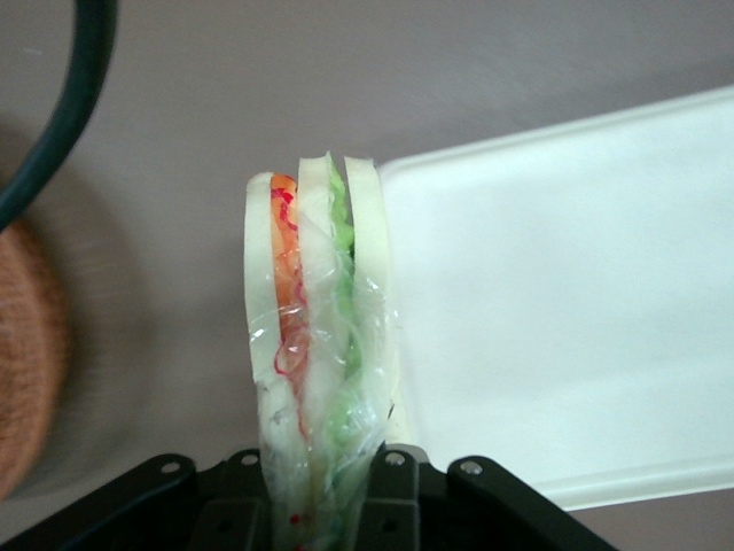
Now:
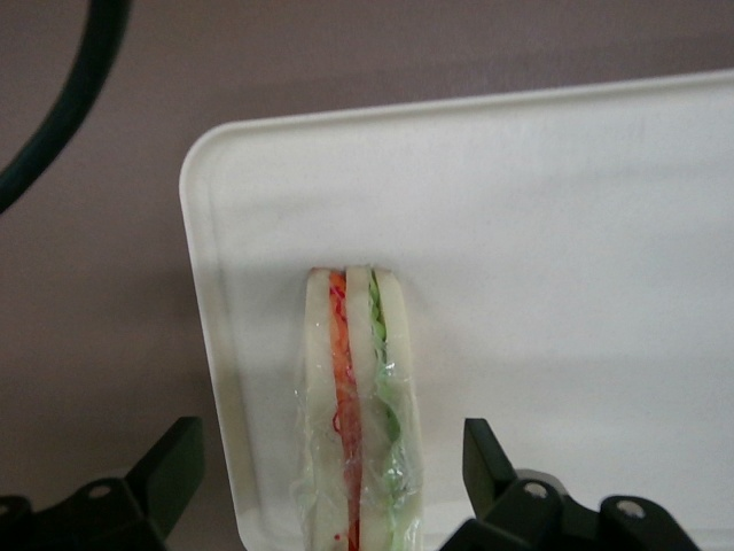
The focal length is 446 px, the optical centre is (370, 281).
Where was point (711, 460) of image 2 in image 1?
out of view
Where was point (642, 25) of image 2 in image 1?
[716, 46]
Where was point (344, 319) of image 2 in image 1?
moved
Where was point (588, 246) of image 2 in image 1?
[687, 221]
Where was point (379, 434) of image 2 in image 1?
moved
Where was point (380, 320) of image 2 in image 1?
moved
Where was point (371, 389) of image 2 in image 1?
moved
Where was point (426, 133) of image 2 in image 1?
[550, 149]
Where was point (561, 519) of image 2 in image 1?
on the gripper
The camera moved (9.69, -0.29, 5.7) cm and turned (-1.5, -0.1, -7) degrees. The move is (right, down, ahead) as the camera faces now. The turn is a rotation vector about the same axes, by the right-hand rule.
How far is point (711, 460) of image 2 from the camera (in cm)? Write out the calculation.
Same point in image 1: out of view, so can't triangulate
Estimated depth ≈ 24.7 cm
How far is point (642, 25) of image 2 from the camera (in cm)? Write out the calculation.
Same point in image 1: (716, 46)
Lens distortion: small
Corrected for the turn = (716, 46) rotated by (1.5, 0.1, 7) degrees = (749, 75)
Disparity in x = 749 - 642 = 107 px
Pixels from centre = 749 - 370 = 379 px
Depth = (focal length · move right - pixels from centre · move ahead) / disparity = (446 · 9.69 - 379 · 5.7) / 107 = (4321.74 - 2160.3) / 107 = 2161.44 / 107 = 20.2 cm
